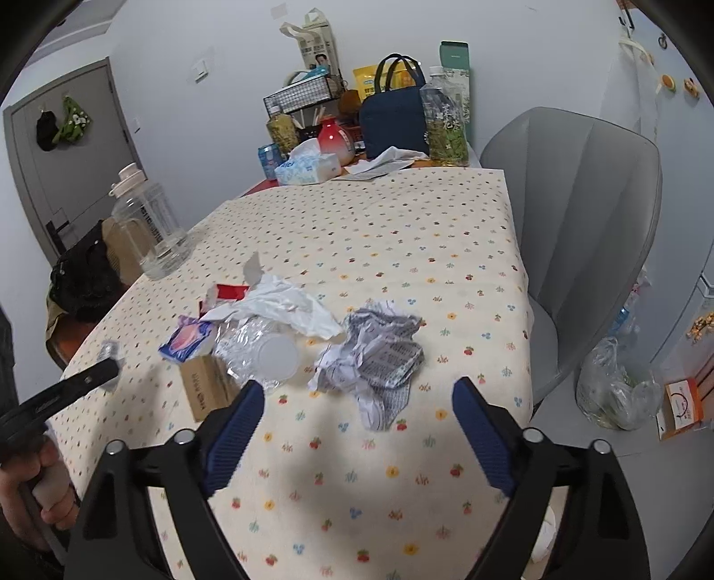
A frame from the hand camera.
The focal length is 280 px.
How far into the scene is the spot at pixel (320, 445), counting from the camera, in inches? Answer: about 6.4 inches
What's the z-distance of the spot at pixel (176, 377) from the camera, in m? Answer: about 0.232 metres
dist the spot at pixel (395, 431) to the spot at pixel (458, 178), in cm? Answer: about 45.5 centimetres
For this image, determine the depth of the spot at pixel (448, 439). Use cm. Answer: about 14.8 centimetres
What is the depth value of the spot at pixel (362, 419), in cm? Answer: about 16.4 centimetres
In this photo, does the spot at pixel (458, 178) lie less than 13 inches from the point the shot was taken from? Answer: no
